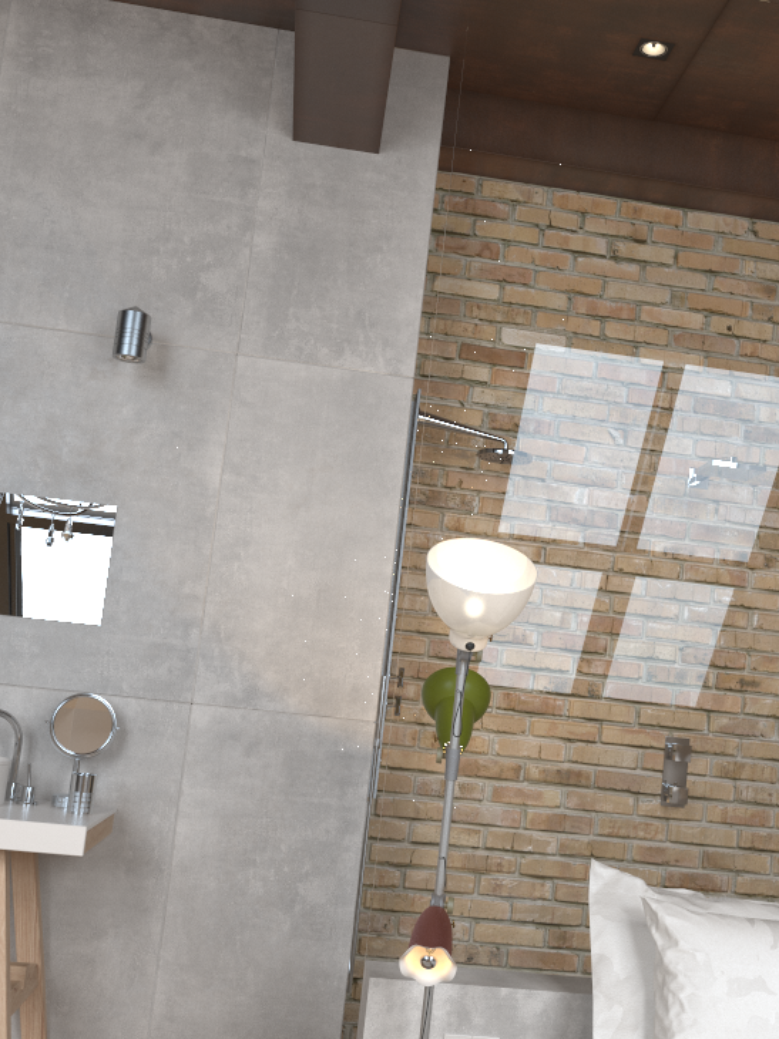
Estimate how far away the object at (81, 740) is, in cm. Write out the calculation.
Endpoints: (92, 692), (56, 806)
Actual span ≈ 35.6 cm
Span in pixels = √((92 − 56)² + (806 − 692)²) = 120 px
Focal length ≈ 1260 px
Depth = focal length × actual span ÷ span in pixels = 1260 × 35.6 ÷ 120 = 373.8 cm
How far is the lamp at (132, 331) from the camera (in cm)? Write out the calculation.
Endpoints: (132, 307), (132, 362)
Actual span ≈ 17.3 cm
Span in pixels = 362 − 307 = 55 px
Depth = focal length × actual span ÷ span in pixels = 1260 × 17.3 ÷ 55 = 396.3 cm
